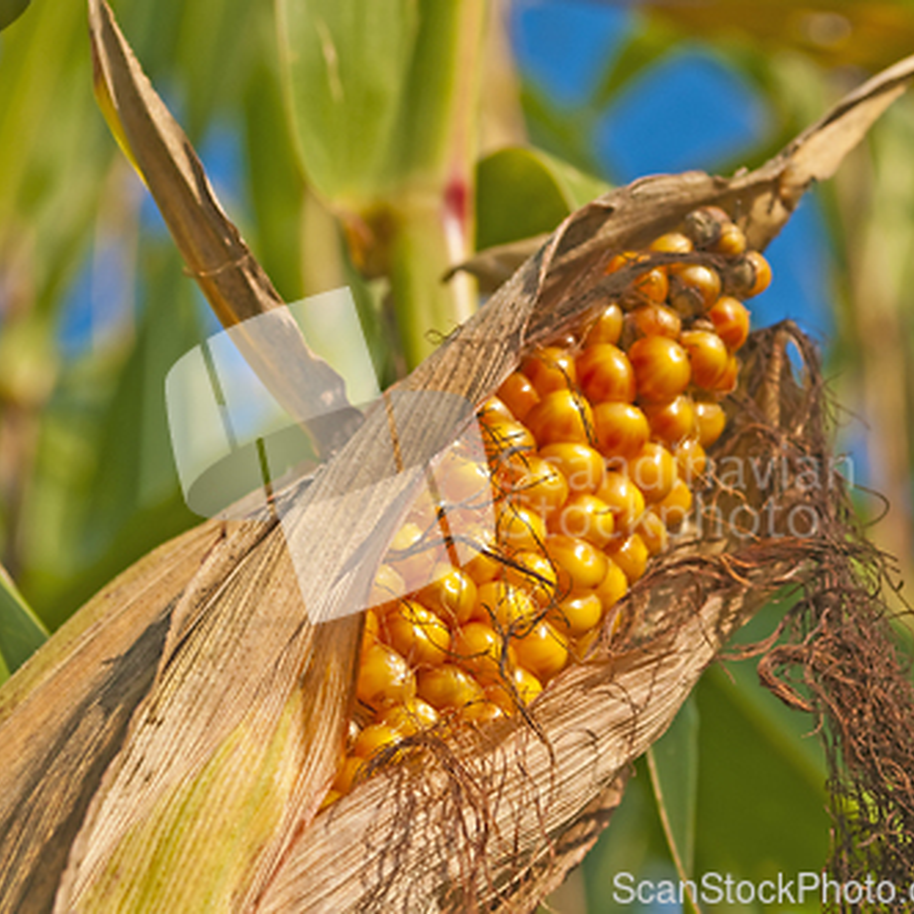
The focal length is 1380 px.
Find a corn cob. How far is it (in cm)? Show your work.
Position in the image: (551, 499)
Edge pixels: (331, 802), (744, 240)
Apparent span = √((744 - 331)² + (802 - 240)²) = 697 px
True span ≈ 10.5 cm
Depth = focal length × true span / apparent span = 1380 × 10.5 / 697 = 20.8 cm
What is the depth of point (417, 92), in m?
0.26
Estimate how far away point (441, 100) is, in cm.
25.6
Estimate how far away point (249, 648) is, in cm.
18.0
